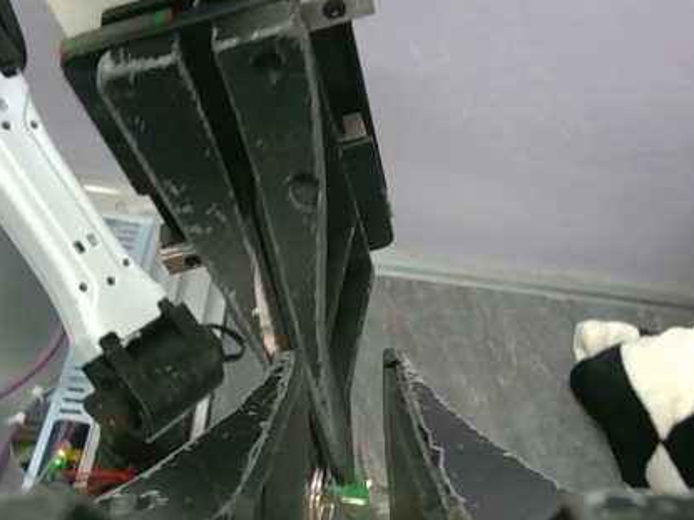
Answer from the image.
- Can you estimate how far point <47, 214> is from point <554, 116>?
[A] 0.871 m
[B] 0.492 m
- [B]
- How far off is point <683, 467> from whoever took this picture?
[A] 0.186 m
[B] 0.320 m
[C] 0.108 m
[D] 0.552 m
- [D]
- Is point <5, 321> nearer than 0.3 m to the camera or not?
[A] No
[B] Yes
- [A]
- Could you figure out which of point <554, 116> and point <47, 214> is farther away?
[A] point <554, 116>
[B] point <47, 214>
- [A]
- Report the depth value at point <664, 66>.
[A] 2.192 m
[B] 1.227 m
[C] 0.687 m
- [C]
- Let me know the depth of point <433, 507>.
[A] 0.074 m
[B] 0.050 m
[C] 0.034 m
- [A]
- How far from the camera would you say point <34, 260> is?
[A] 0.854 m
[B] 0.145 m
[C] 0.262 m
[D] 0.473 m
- [D]
